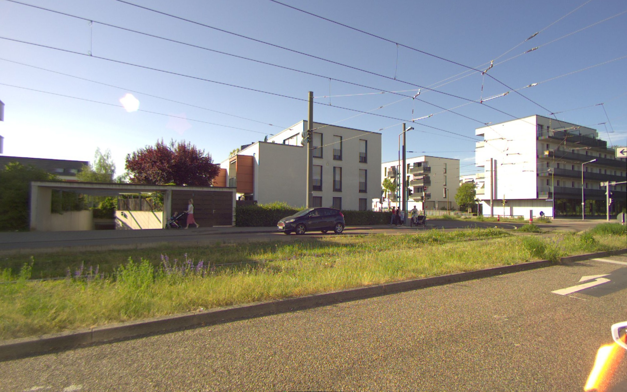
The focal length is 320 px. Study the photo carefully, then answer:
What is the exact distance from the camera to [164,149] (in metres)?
28.1

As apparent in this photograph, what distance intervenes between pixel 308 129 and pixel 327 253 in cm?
1631

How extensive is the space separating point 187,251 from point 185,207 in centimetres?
1207

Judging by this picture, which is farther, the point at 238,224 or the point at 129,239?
the point at 238,224

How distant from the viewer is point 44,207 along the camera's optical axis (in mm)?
18665

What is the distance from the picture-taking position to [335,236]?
1429 cm

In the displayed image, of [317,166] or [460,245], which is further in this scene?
[317,166]

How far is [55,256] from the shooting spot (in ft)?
27.7

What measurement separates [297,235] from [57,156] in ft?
222

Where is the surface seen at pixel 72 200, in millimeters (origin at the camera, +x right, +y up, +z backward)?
(-18996, -184, -25143)

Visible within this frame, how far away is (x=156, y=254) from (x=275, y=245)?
3.94 metres

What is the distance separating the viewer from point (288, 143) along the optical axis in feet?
93.0

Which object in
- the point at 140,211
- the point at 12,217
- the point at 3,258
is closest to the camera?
the point at 3,258

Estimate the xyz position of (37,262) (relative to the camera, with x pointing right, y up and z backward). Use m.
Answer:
(-6.40, -1.41, -7.37)

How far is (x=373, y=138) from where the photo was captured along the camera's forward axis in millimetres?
33649

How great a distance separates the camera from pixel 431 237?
1355 cm

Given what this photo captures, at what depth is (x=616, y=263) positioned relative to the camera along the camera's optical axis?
8191 millimetres

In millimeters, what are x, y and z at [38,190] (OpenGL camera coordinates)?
(-15118, 401, -17542)

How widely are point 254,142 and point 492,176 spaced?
49.0 m

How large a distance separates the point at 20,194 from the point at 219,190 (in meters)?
10.6

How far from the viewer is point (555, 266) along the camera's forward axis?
758 cm

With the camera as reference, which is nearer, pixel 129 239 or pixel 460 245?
pixel 460 245

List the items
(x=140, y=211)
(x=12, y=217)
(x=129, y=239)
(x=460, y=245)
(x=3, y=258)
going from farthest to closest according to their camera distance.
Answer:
1. (x=140, y=211)
2. (x=12, y=217)
3. (x=129, y=239)
4. (x=460, y=245)
5. (x=3, y=258)
